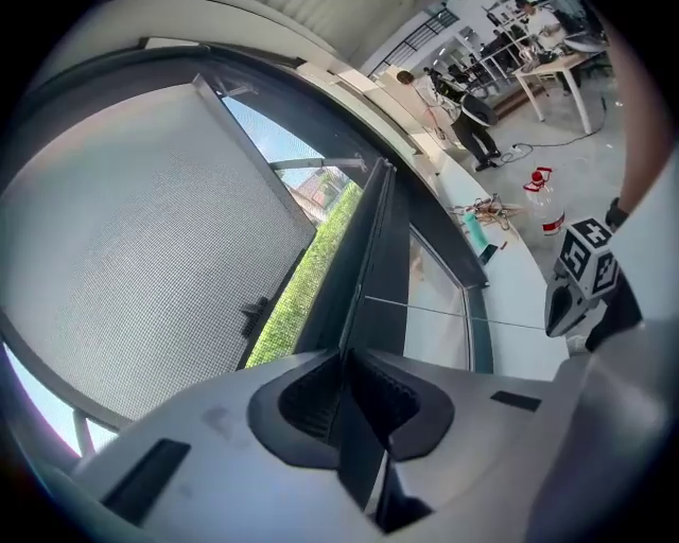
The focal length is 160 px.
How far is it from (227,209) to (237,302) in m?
0.26

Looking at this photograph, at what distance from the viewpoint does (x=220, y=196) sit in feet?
1.17

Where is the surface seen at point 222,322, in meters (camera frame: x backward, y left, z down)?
(-0.328, 0.294, 0.129)

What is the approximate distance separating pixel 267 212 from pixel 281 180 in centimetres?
12.4

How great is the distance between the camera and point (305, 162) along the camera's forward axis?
43.1cm

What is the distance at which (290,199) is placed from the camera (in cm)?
53.2

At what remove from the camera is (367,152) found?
36.5cm

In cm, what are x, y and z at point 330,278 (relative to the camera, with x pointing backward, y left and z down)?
(-13.4, 1.0, 0.7)

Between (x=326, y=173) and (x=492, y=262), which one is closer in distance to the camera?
(x=326, y=173)

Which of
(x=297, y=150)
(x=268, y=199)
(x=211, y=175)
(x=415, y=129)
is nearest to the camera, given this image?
(x=211, y=175)

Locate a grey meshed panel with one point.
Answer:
(139,234)

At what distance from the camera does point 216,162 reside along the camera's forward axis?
342mm

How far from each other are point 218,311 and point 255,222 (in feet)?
0.91

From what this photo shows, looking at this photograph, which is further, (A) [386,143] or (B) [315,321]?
(A) [386,143]

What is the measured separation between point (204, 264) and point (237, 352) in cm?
23.3

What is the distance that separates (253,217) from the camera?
0.44 m

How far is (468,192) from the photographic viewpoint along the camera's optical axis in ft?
4.01

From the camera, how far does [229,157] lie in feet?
1.23
